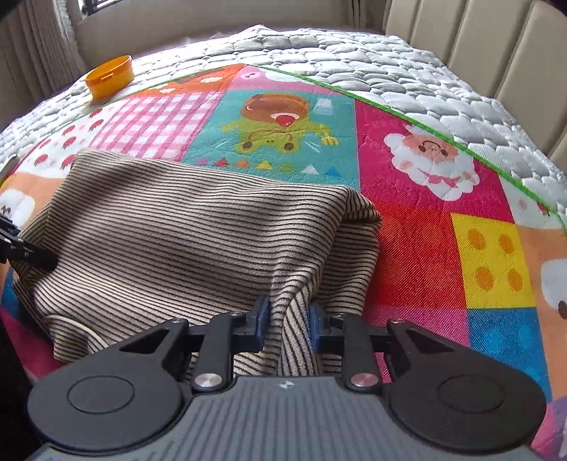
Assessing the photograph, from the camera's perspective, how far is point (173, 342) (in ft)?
0.240

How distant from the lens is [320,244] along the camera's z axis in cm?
14.9

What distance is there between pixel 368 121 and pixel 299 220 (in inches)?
8.73

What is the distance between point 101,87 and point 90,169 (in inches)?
15.16

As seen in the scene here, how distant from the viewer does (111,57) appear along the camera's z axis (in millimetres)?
1009

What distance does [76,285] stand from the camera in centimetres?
14.4

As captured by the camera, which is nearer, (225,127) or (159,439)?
(159,439)

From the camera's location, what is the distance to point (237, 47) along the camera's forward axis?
0.497m

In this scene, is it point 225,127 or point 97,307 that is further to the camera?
point 225,127

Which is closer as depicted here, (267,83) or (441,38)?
(267,83)

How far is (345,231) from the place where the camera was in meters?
0.169

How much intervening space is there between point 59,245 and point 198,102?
0.274 metres

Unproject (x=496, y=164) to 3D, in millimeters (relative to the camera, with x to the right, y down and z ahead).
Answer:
(289, -105, 270)

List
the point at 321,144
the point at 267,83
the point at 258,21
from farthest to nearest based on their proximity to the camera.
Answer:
the point at 258,21, the point at 267,83, the point at 321,144

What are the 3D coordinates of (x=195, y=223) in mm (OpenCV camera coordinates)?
(-59, -11, 163)

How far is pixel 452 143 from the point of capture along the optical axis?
276mm

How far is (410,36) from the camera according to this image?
0.573 m

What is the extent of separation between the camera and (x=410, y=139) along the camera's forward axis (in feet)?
0.916

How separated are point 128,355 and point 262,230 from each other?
11.0cm

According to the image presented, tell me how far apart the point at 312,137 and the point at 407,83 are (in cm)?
27.9

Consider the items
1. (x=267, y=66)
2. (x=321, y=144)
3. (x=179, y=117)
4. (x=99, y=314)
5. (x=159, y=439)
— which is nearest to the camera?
(x=159, y=439)

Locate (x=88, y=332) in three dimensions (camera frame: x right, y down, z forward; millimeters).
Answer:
(-129, 60, 129)

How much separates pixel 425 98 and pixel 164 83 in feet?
1.519
